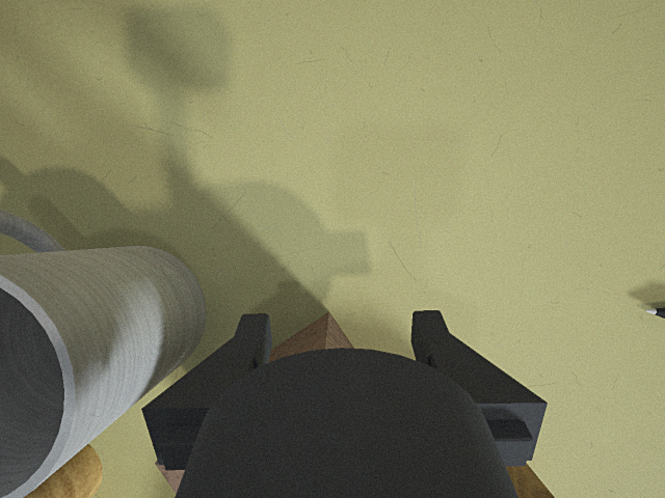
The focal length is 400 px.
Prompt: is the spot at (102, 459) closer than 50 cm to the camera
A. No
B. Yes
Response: B

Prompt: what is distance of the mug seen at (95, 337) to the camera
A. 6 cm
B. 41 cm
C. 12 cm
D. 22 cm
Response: C

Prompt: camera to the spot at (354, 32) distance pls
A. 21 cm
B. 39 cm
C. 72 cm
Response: A

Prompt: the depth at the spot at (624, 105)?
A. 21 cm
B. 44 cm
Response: A

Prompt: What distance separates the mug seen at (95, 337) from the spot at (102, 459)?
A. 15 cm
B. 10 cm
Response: A

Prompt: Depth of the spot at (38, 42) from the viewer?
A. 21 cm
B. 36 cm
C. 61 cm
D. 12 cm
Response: A

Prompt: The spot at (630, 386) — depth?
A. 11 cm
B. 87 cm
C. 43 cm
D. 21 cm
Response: D

